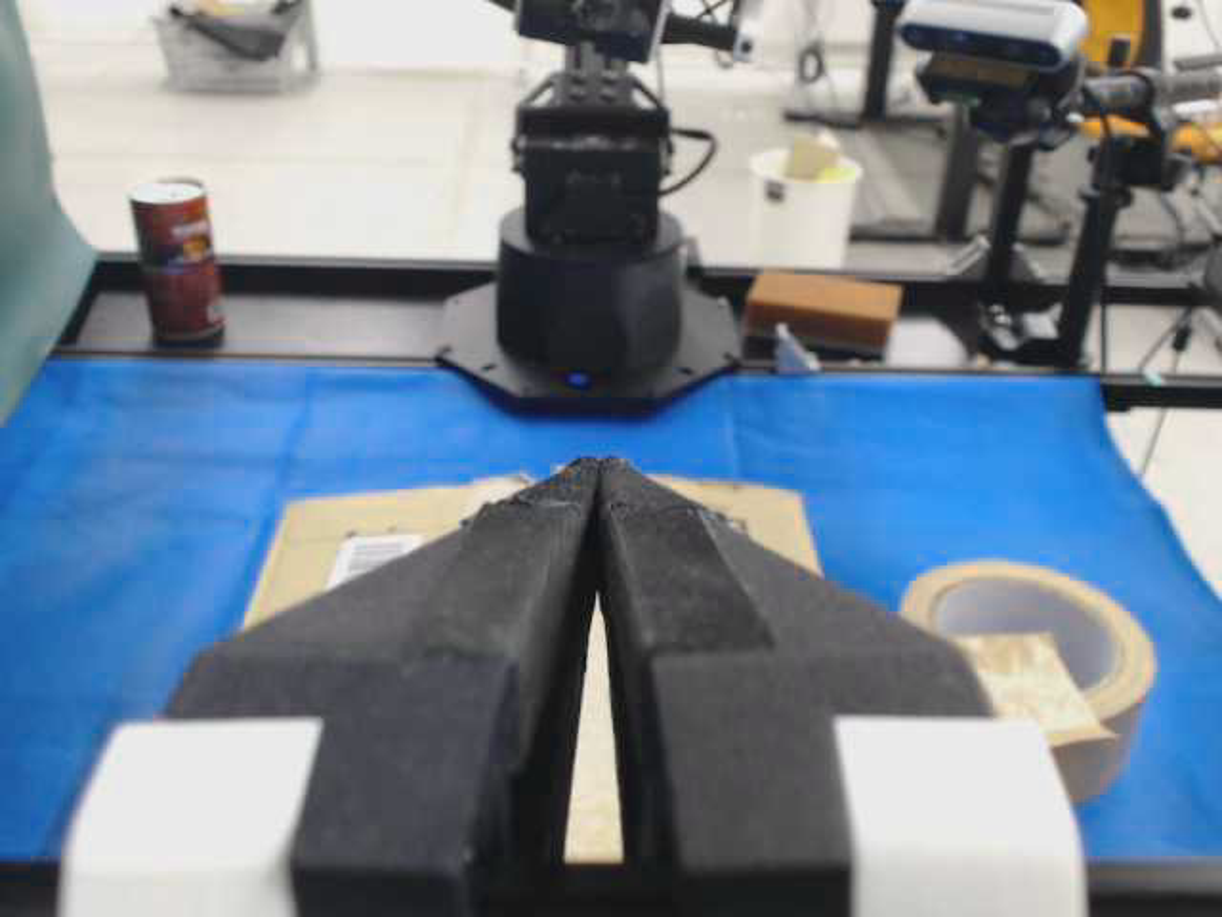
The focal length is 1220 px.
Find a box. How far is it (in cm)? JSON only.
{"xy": [382, 528], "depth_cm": 45.9}
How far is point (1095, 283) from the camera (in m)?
0.768
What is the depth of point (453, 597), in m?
0.088
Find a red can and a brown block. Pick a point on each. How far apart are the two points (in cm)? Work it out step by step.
Red can: pixel (176, 256), depth ≈ 81.4 cm
Brown block: pixel (821, 308), depth ≈ 81.3 cm
Offset in the image plane ≈ 43.4 cm
Depth offset = 81.4 − 81.3 = 0.1 cm
Distance = √(offset in the image plane² + depth offset²) = √(43.4² + 0.1²) = 43.4 cm
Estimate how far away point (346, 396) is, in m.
0.748
